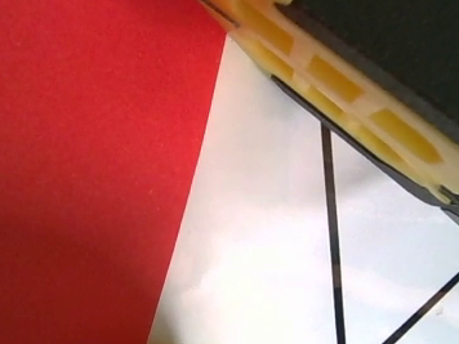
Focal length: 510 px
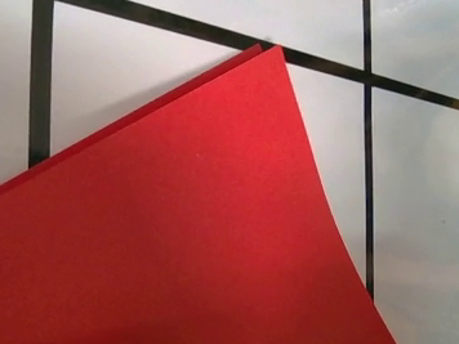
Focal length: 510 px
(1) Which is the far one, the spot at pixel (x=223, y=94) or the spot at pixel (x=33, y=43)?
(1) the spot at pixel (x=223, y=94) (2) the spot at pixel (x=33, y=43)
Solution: (1) the spot at pixel (x=223, y=94)
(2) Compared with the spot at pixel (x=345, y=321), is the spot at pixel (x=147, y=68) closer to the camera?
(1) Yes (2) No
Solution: (1) Yes
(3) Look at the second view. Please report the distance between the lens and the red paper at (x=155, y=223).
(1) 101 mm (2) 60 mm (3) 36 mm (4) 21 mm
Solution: (1) 101 mm
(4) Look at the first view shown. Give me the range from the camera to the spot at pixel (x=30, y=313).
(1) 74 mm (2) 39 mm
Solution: (1) 74 mm
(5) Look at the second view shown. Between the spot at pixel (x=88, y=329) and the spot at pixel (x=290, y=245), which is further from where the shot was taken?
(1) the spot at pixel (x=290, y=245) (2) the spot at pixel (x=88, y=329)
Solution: (1) the spot at pixel (x=290, y=245)
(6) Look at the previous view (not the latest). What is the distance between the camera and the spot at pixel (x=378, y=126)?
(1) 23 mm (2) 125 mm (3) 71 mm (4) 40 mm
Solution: (3) 71 mm
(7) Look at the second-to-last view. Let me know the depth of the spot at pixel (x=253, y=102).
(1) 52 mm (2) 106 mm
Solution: (2) 106 mm
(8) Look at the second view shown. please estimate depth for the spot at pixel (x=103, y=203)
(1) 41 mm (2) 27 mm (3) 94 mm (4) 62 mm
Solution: (3) 94 mm
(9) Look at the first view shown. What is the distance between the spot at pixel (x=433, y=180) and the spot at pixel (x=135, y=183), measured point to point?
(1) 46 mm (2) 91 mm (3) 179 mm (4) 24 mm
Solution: (1) 46 mm
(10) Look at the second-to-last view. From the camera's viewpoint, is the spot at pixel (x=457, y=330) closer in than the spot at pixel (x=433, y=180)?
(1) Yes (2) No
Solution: (2) No
